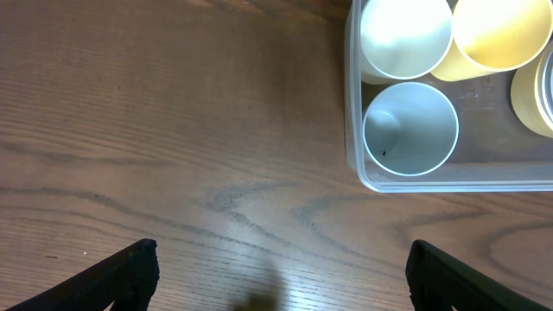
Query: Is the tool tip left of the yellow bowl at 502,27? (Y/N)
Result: Y
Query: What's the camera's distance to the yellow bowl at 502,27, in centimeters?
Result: 24.0 cm
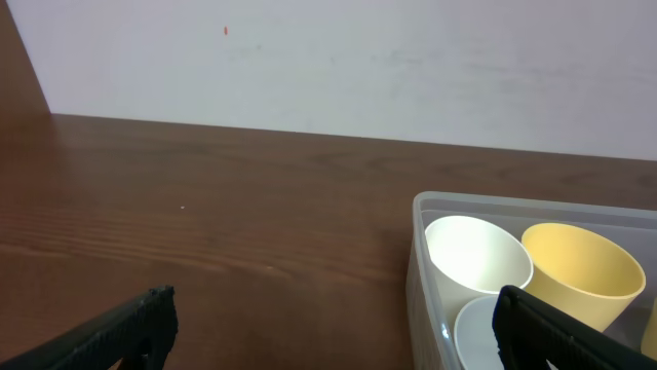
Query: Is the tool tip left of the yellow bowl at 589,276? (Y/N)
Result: Y
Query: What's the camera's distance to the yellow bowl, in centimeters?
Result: 25.4 cm
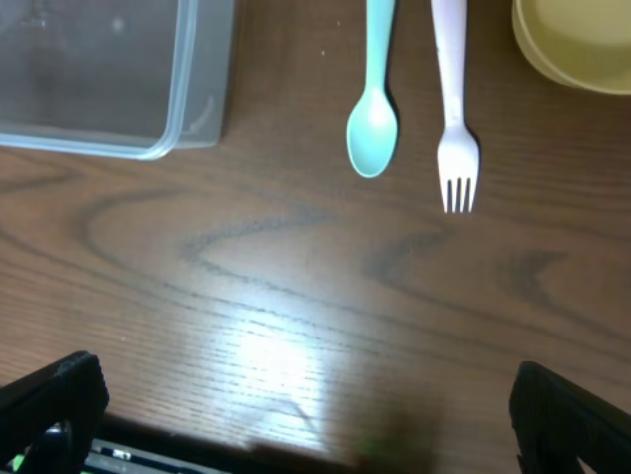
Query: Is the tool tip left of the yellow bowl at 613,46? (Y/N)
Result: Y
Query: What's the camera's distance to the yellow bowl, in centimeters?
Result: 25.8 cm
